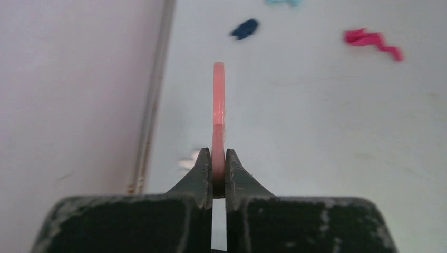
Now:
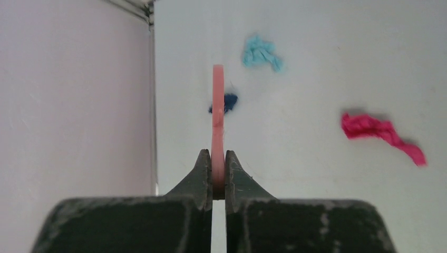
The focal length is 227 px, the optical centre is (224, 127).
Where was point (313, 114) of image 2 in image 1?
[322, 34]
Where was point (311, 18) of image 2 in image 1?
out of view
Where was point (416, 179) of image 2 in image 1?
[397, 71]
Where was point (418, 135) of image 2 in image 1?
[397, 43]
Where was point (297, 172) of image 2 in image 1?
[308, 77]
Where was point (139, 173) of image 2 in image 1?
[134, 102]
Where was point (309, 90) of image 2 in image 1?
[319, 19]
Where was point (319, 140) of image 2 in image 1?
[326, 52]
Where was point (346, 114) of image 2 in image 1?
[348, 31]
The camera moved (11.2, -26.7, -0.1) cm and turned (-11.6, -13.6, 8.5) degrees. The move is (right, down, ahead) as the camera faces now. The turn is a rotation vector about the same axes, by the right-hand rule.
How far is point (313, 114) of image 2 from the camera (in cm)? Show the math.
In image 1: (322, 34)
Lens distortion: small
Without the rotation = (322, 34) rotated by (11.6, 13.6, -8.5) degrees = (390, -69)
Parallax in y = -69 - 114 = -183 px
Pixels from centre = -69 - 127 = -196 px
Depth = (focal length * move down - pixels from centre * move ahead) / parallax = (227 * (-26.7) - (-196) * (-0.1)) / (-183) = (-6060.9 - 19.6) / (-183) = -6080.5 / (-183) = 33.2 cm
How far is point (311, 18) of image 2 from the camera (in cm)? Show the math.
In image 1: out of view, so can't triangulate
Depth by eye ≈ 33.5 cm
